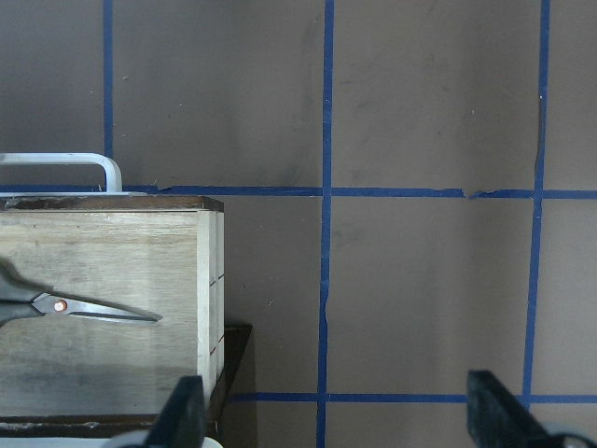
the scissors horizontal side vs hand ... left
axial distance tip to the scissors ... 20.4 centimetres
